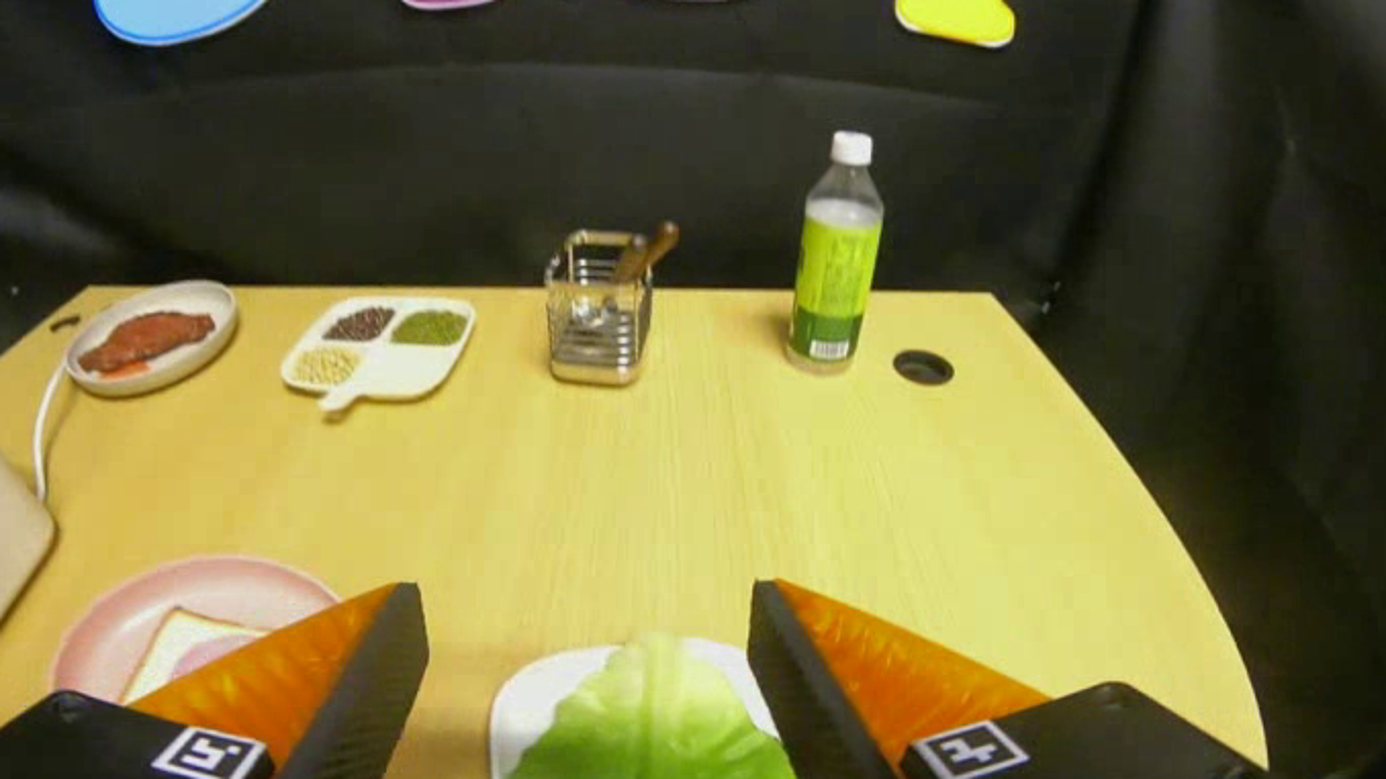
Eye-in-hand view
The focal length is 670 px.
Let's figure out how wide the small metal holder @ (595, 311) is. I need it in inches. Answer in JSON.
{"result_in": 3.2}
Work out how far the pink plate is from the camera's viewpoint. I need it in inches. Answer in JSON.
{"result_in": 12.3}
Compute the depth of the small metal holder @ (595, 311) in camera coordinates. I need it in inches. Answer in JSON.
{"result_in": 20.3}
